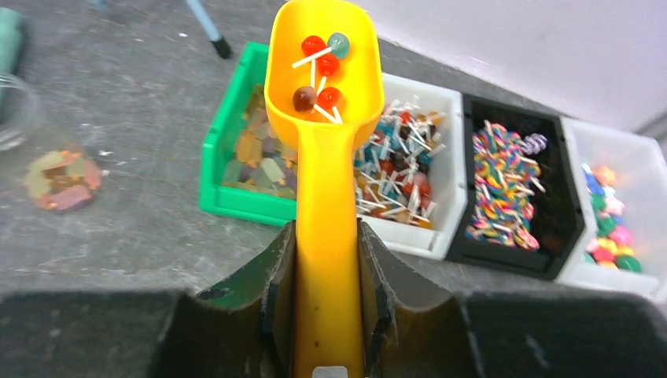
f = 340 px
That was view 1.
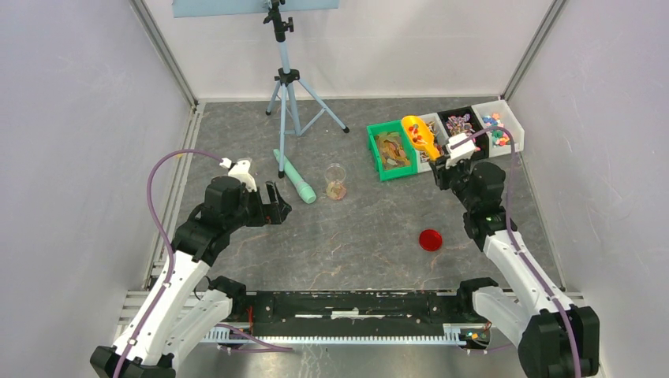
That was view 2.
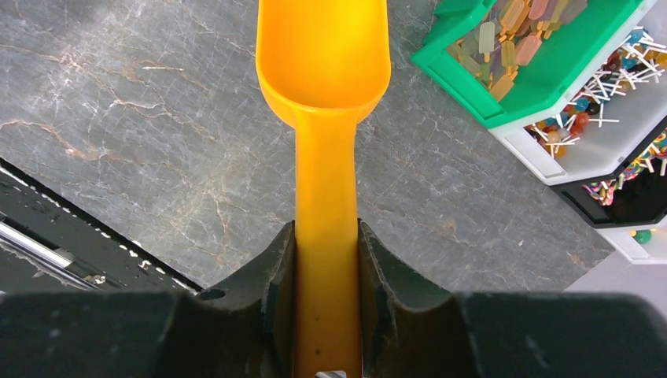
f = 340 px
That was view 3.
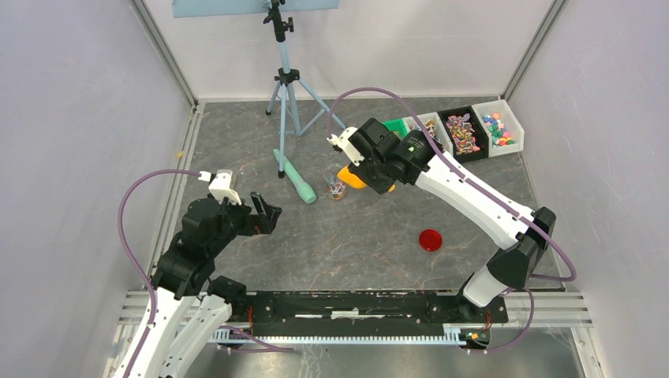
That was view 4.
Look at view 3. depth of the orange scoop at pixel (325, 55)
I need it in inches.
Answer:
About 6.1 inches.
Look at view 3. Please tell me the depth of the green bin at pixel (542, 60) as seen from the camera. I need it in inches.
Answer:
About 13.0 inches.
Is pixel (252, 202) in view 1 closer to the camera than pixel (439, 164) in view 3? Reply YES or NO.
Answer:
YES.
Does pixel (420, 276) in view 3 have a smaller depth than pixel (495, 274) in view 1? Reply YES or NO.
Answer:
YES.
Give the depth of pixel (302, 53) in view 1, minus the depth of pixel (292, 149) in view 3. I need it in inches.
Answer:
-6.0 inches.
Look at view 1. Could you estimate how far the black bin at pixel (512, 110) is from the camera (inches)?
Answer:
About 15.2 inches.
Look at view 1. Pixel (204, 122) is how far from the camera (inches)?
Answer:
About 15.8 inches.
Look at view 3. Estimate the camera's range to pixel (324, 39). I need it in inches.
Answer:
About 6.3 inches.
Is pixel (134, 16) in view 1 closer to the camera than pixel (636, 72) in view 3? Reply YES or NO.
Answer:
NO.
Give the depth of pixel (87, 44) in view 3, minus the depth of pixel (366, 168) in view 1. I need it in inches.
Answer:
-3.6 inches.
